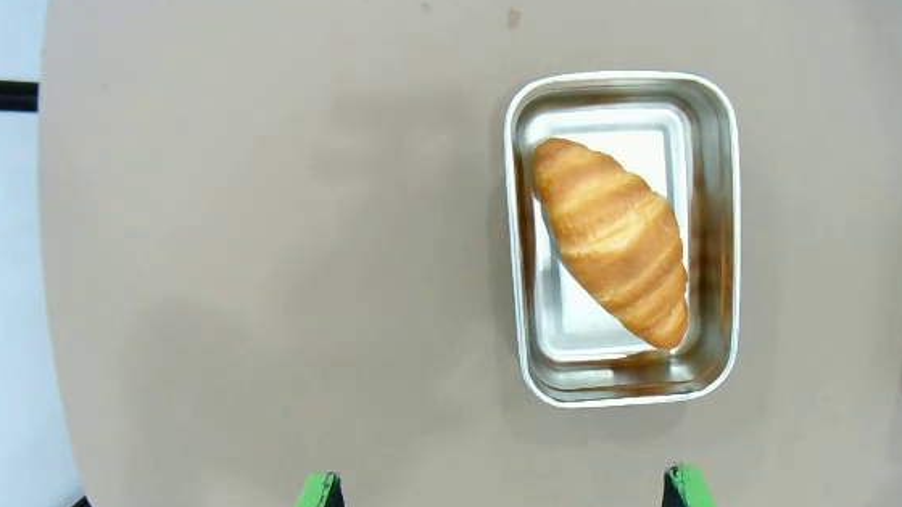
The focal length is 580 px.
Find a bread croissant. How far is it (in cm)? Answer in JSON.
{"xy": [616, 227], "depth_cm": 30.8}
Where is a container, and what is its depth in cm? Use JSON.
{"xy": [666, 123], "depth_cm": 33.5}
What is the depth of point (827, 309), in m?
0.363
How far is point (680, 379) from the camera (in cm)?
36.3
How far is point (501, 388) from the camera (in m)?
0.389
